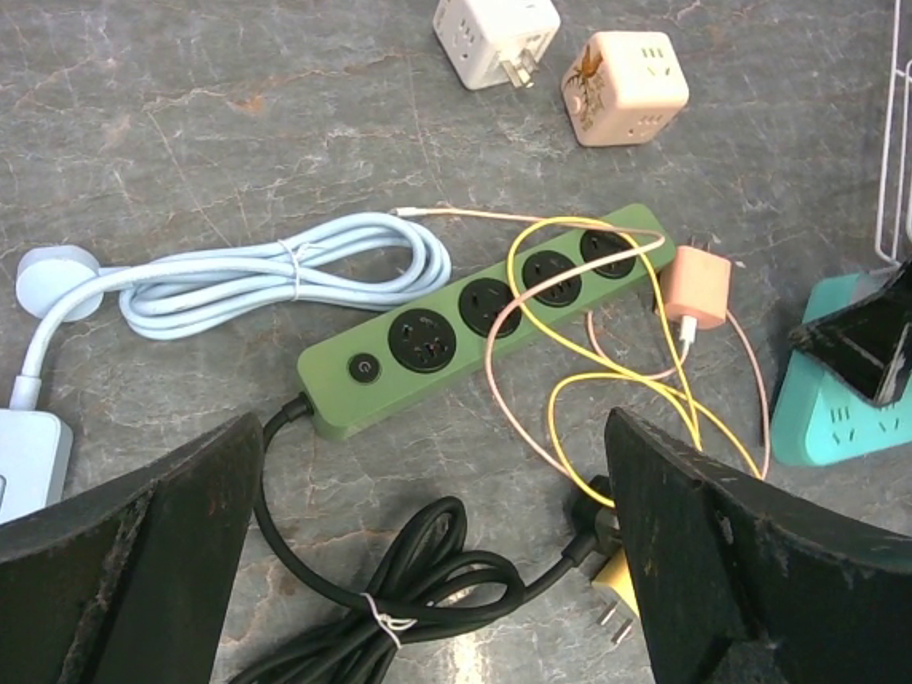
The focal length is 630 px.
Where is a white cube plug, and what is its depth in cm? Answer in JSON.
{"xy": [496, 18], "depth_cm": 38.1}
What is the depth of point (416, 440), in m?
0.348
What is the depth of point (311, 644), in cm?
28.8
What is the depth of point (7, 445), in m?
0.269
